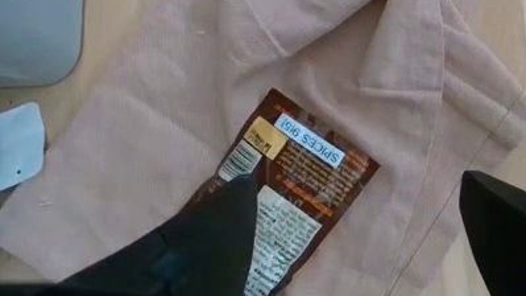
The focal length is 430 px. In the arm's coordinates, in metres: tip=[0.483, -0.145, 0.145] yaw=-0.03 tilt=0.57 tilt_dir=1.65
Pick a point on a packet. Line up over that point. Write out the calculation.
Packet: pixel (311, 169)
Going straight down, the gripper lands at: (351, 204)
Error right in the image ≈ -0.023 m
Error up in the image ≈ 0.018 m
Image right, in the arm's axes = (cos(yaw), sin(yaw)) = (cos(-0.03), sin(-0.03)) = (1.000, -0.030)
Image up, in the arm's axes = (-sin(yaw), cos(yaw)) = (0.030, 1.000)
Move = error right * image right + error up * image up = -0.023 * (1.000, -0.030) + 0.018 * (0.030, 1.000) = (-0.022, 0.019) m
Target = tip + move = (0.483, -0.145) + (-0.022, 0.019) = (0.461, -0.126) m
Length of the move = sqrt((-0.022)^2 + 0.019^2) = 0.029 m
Already lined up (within 0.02 m)? 0.029 >= 0.02, so no
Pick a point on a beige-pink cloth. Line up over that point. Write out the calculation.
Beige-pink cloth: pixel (314, 5)
Going straight down, the gripper lands at: (351, 204)
Error right in the image ≈ -0.020 m
Error up in the image ≈ 0.110 m
Image right, in the arm's axes = (cos(yaw), sin(yaw)) = (cos(-0.03), sin(-0.03)) = (1.000, -0.030)
Image up, in the arm's axes = (-sin(yaw), cos(yaw)) = (0.030, 1.000)
Move = error right * image right + error up * image up = -0.020 * (1.000, -0.030) + 0.110 * (0.030, 1.000) = (-0.017, 0.111) m
Target = tip + move = (0.483, -0.145) + (-0.017, 0.111) = (0.466, -0.034) m
Length of the move = sqrt((-0.017)^2 + 0.111^2) = 0.112 m
Already lined up (within 0.02 m)? 0.112 >= 0.02, so no
